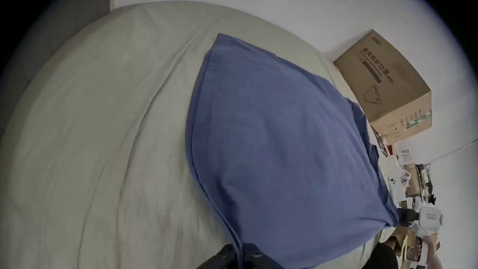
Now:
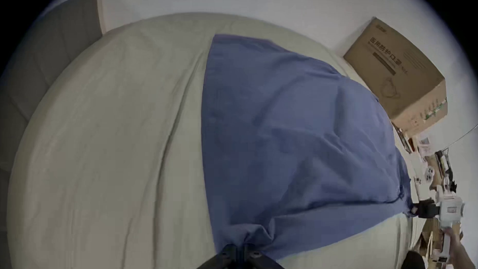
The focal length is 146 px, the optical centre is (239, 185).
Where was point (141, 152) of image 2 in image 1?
[138, 100]
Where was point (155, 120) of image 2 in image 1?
[153, 81]
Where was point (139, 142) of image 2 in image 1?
[138, 93]
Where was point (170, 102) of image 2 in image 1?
[166, 71]
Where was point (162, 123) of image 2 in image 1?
[158, 83]
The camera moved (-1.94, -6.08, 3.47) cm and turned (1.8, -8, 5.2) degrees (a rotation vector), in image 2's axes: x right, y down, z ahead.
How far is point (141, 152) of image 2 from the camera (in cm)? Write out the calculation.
Match in image 1: (138, 100)
Lens distortion: too large to triangulate
Depth by eye: about 12.5 cm
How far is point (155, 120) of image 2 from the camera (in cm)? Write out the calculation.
Match in image 1: (153, 81)
Lens distortion: too large to triangulate
Depth by eye: about 13.8 cm
